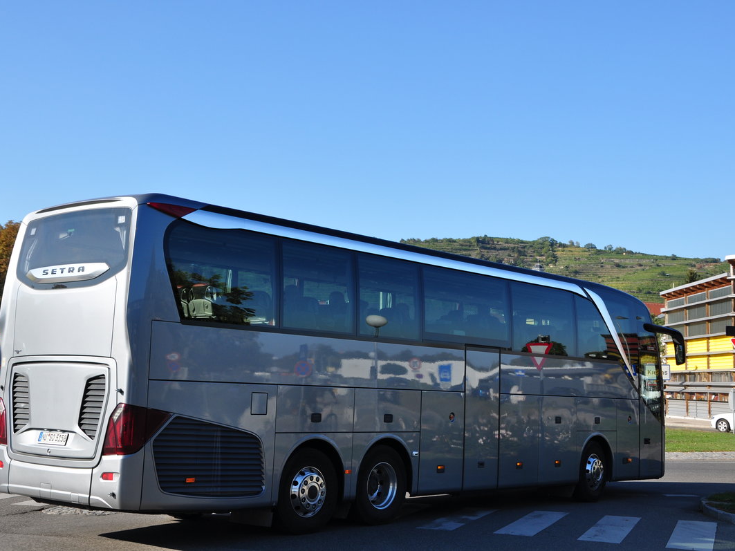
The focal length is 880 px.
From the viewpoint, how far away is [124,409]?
851cm

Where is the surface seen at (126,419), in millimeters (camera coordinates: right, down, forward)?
(-2320, 1383, 8495)

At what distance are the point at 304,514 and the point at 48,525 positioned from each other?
3124 millimetres

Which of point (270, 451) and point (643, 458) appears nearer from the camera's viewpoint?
point (270, 451)

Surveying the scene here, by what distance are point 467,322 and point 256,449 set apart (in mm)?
4495

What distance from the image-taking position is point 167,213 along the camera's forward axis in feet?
29.9

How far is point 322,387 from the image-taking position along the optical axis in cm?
1058

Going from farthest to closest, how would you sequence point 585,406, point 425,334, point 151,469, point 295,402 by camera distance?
point 585,406
point 425,334
point 295,402
point 151,469

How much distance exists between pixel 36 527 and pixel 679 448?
26.6 m

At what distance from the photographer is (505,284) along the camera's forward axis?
45.8 ft

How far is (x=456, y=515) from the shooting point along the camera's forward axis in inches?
507

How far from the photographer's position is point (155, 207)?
903 cm

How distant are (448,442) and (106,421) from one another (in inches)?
217

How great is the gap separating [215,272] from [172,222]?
27.8 inches

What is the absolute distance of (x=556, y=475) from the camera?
14819 millimetres

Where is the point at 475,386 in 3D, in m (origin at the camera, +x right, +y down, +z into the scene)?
(1.60, 1.64, 13.13)

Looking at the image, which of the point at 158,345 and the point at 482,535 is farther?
the point at 482,535

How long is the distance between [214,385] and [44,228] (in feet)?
8.79

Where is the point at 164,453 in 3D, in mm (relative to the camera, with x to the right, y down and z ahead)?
(-2007, 1760, 8754)

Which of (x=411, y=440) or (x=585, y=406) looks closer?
(x=411, y=440)

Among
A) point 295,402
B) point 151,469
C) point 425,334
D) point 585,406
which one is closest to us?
point 151,469

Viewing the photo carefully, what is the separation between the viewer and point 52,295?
9329mm

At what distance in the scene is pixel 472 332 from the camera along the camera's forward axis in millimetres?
13128
